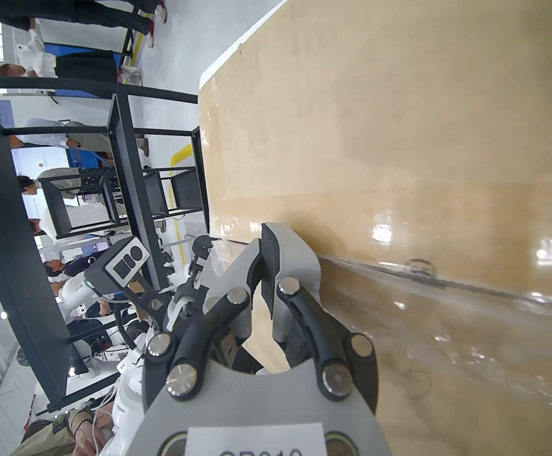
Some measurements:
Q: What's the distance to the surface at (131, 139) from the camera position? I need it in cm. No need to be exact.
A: 50 cm
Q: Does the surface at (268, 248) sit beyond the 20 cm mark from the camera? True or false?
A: false
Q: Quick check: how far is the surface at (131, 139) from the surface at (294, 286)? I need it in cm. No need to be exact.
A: 60 cm
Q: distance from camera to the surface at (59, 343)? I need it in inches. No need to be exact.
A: 23 in
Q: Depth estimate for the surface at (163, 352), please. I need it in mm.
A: 65 mm
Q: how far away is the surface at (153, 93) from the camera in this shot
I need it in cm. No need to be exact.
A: 53 cm
